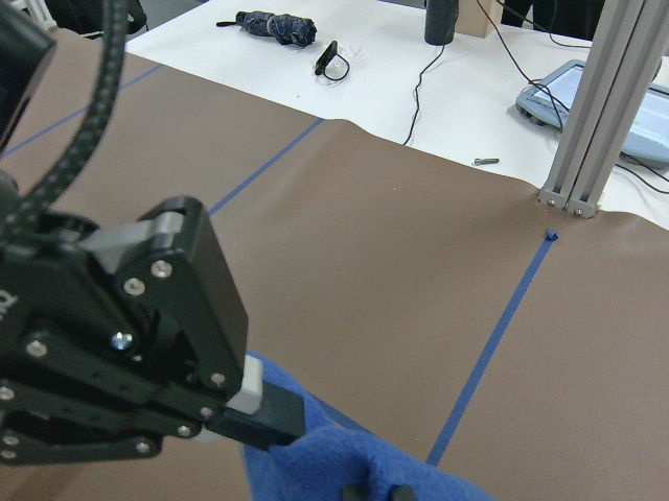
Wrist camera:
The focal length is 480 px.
farthest of the spot at <522, 156> and the spot at <619, 380> ... the spot at <522, 156>
the spot at <370, 305> z distance from camera ... 53.8 cm
the spot at <515, 92> observed depth ... 100.3 cm
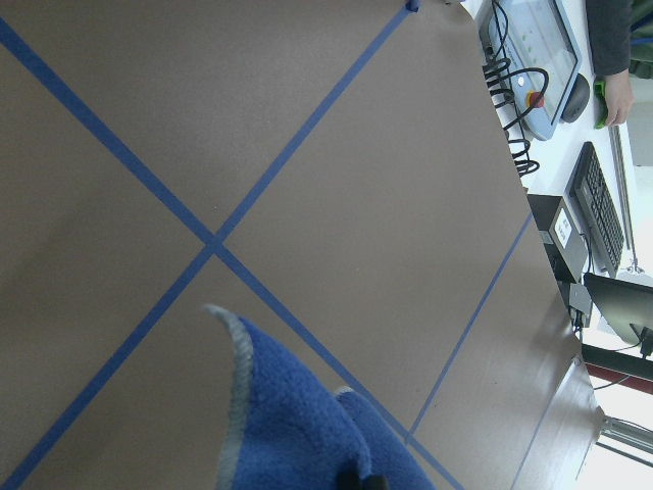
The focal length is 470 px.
farthest of the spot at <256, 43> and the spot at <505, 354> ... the spot at <505, 354>
the spot at <410, 92> z distance from camera ... 51.2 cm
the spot at <107, 303> observed depth ... 32.7 cm
